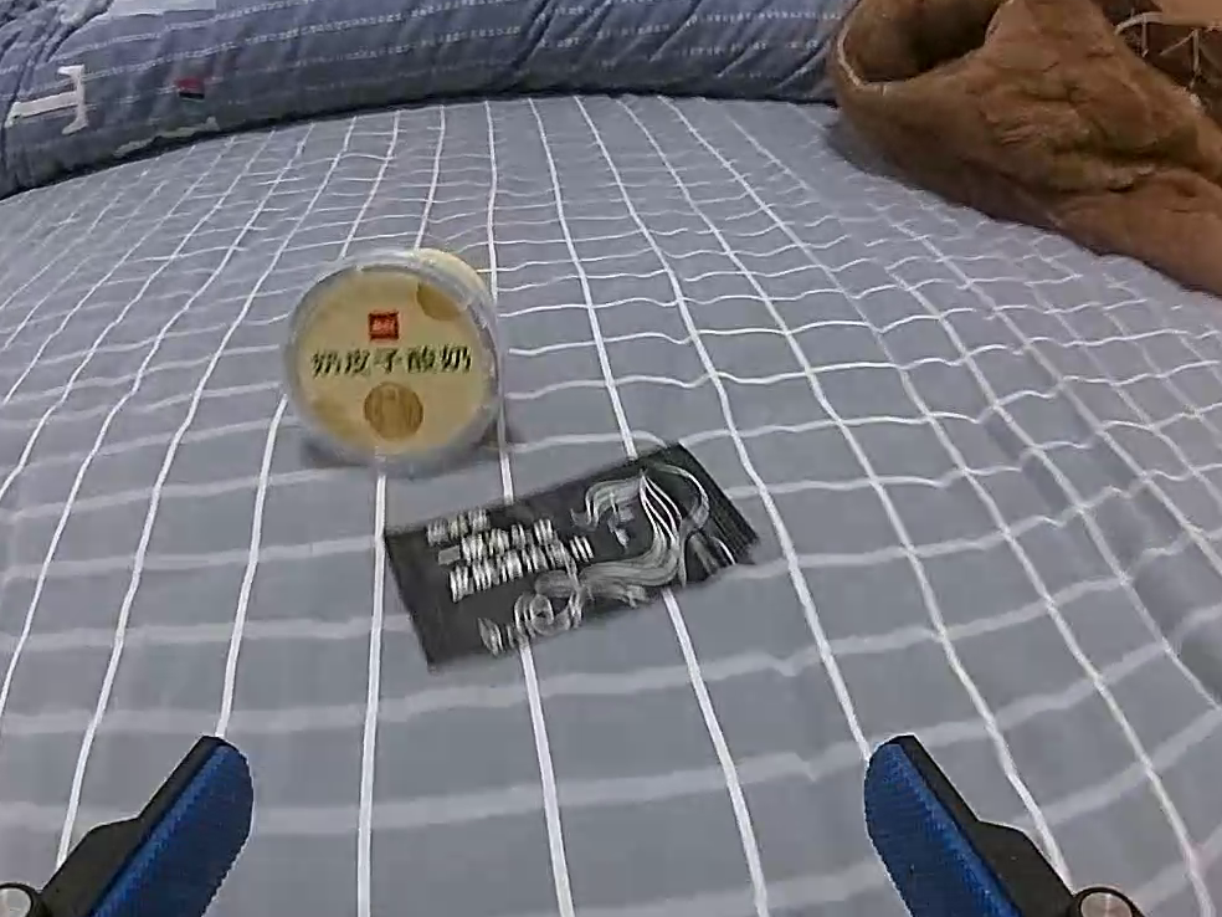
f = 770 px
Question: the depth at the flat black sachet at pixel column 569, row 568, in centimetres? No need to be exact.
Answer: Approximately 25 cm.

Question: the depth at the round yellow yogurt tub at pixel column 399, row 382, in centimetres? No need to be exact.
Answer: Approximately 27 cm.

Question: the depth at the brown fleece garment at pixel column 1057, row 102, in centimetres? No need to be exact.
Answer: Approximately 42 cm.

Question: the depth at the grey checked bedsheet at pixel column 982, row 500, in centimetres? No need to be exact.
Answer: Approximately 28 cm.

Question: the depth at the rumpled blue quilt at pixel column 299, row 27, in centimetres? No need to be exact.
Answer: Approximately 65 cm.

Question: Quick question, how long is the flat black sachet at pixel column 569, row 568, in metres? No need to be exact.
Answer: Approximately 0.12 m.

